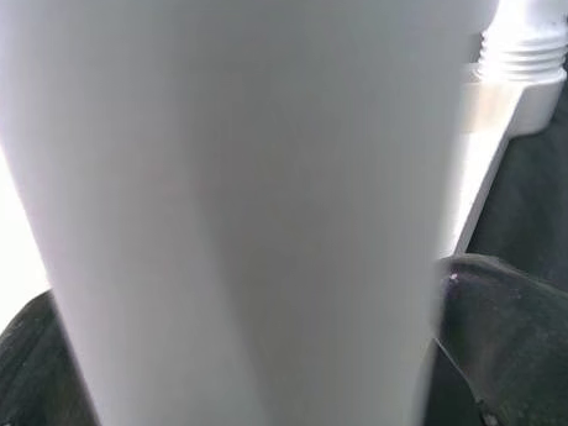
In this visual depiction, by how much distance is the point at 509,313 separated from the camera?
2.69 inches

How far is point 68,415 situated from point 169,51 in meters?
0.054

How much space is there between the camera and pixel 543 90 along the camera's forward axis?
0.235 meters

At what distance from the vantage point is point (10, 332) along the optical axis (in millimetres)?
66

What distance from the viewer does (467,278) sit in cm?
7.0

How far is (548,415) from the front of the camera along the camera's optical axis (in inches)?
2.58

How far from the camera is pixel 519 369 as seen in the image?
2.79 inches

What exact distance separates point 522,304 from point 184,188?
4.7cm

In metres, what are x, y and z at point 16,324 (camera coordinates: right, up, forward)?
(-0.038, -0.016, 0.068)

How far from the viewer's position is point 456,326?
0.272 ft

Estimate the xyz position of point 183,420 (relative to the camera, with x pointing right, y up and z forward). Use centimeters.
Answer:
(-1.1, -2.3, 5.4)

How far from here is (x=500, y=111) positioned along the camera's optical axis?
0.241 m

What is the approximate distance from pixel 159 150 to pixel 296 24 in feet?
0.046

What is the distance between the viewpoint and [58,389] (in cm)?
6.2

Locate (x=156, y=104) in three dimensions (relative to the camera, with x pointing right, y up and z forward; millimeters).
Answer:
(-10, 8, 38)

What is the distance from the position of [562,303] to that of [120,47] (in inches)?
2.36
